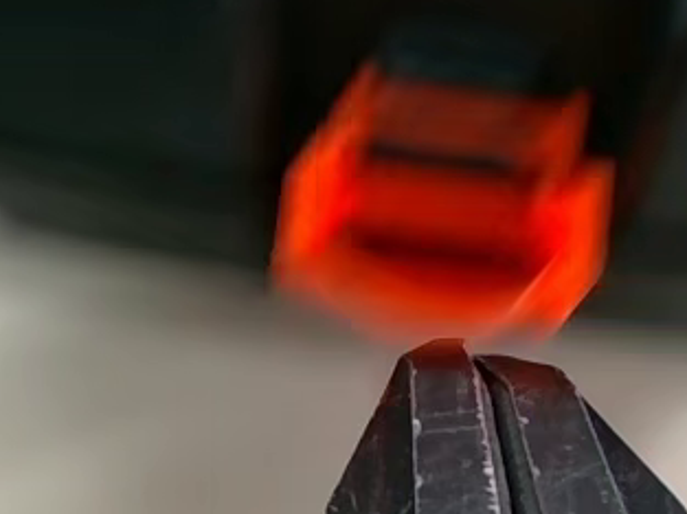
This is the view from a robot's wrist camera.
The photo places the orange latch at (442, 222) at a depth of 81 millimetres.
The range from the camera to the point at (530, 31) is 79 millimetres.
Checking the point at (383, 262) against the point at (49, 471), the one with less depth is the point at (383, 262).
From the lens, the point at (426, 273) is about 80 millimetres away.
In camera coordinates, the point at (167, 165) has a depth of 90 millimetres.
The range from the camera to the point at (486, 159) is 81 millimetres.
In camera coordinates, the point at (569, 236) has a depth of 78 millimetres.
